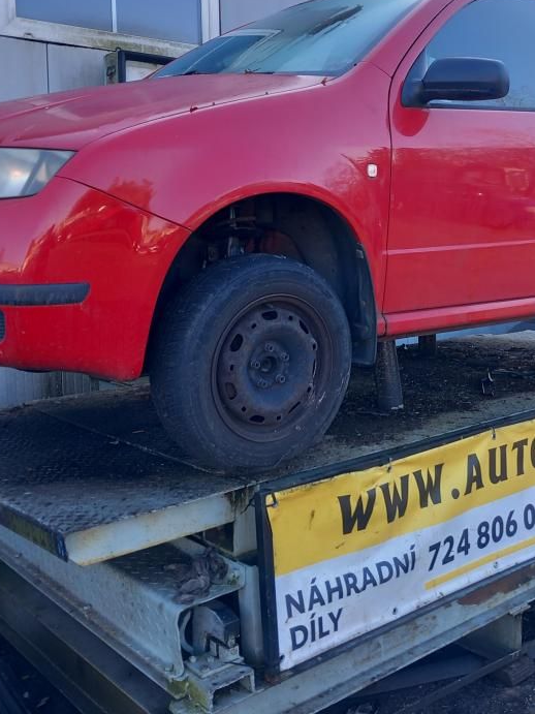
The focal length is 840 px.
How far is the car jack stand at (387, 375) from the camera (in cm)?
330.7
